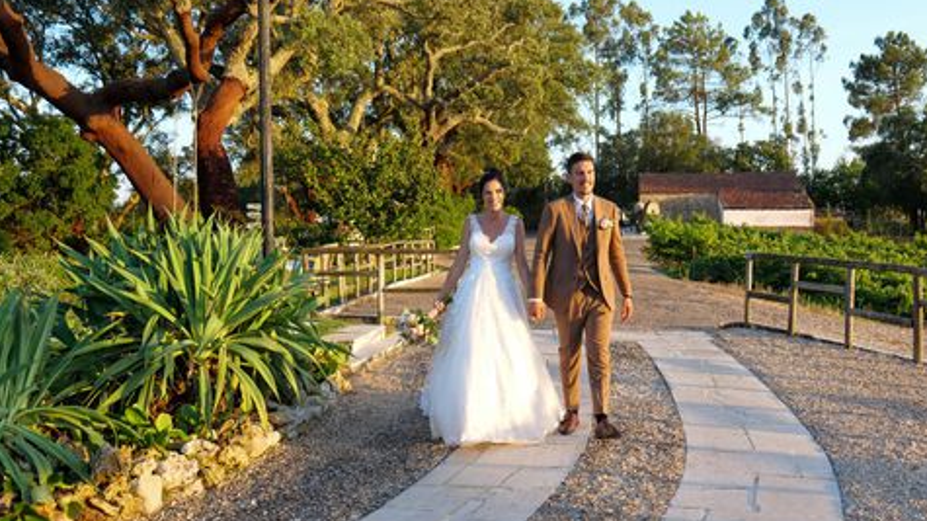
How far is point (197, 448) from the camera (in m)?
4.664
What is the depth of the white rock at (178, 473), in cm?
443.9
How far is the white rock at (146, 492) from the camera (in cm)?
420.3
